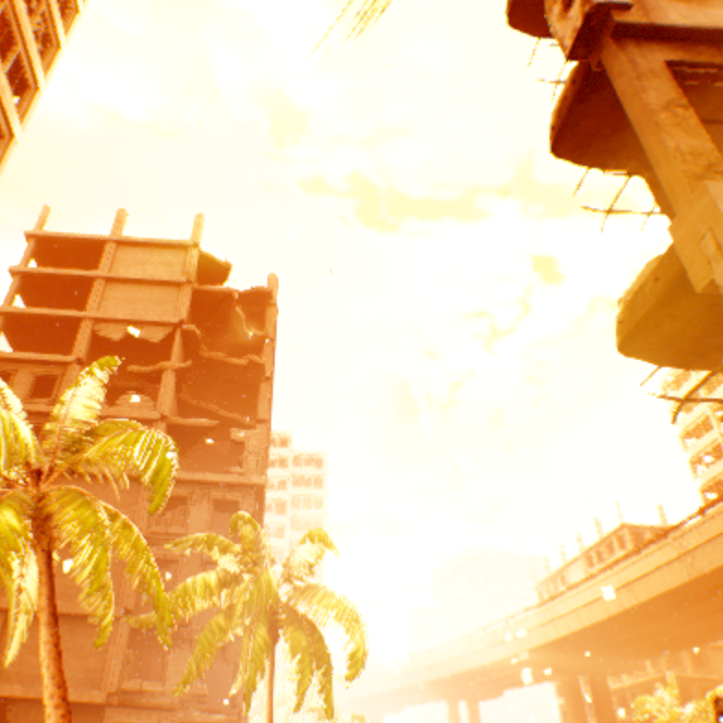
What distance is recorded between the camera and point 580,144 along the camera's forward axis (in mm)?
7331

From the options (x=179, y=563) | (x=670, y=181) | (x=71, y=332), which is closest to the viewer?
(x=670, y=181)

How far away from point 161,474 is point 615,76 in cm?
757

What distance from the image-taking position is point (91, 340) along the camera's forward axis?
30.6 m

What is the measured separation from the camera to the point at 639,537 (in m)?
75.2

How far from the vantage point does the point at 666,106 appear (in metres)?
5.54

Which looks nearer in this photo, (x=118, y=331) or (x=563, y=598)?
(x=118, y=331)

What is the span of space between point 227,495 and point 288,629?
10693 millimetres

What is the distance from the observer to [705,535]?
39042mm

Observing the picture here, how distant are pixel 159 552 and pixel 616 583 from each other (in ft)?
120

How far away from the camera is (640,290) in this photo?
5359mm

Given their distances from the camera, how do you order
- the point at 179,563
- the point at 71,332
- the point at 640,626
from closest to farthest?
the point at 179,563, the point at 71,332, the point at 640,626

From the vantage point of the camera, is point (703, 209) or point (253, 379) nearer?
point (703, 209)

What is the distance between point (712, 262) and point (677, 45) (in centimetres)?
294

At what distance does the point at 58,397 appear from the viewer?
91.5ft

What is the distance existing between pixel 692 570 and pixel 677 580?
5.33 feet

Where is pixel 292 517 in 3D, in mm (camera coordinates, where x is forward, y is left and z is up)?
(74827, 9557, -20282)

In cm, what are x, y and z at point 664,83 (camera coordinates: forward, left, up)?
(577, -256, 241)

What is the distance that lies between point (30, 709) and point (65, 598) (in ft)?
13.4

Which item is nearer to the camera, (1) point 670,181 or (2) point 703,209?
(2) point 703,209

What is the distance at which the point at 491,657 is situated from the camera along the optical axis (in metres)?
63.9

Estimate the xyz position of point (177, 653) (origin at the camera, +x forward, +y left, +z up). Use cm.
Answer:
(2211, 742, -1167)

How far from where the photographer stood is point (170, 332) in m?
31.5
